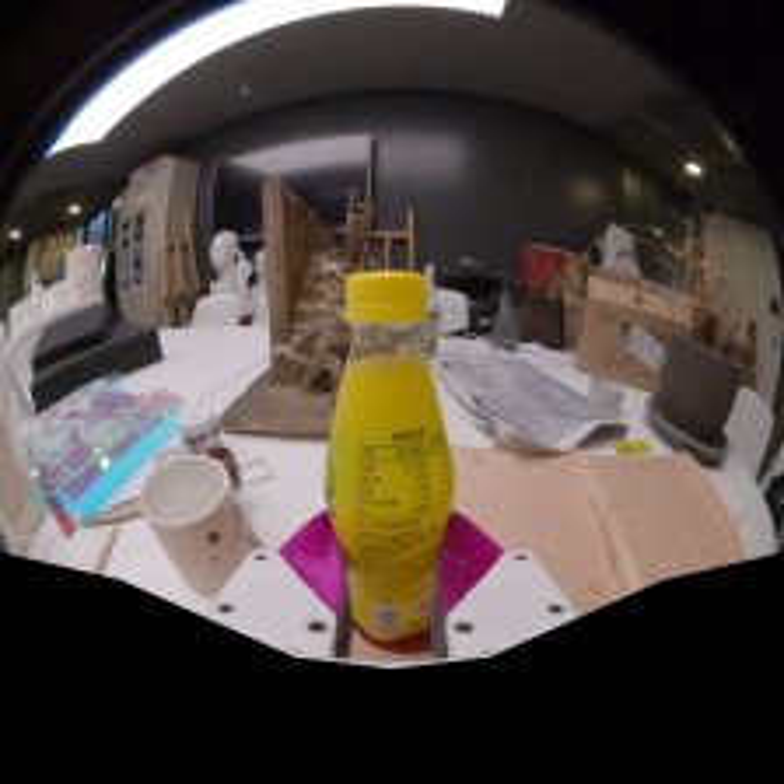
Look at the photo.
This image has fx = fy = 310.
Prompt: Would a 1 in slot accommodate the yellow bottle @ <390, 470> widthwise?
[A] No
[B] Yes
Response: [A]

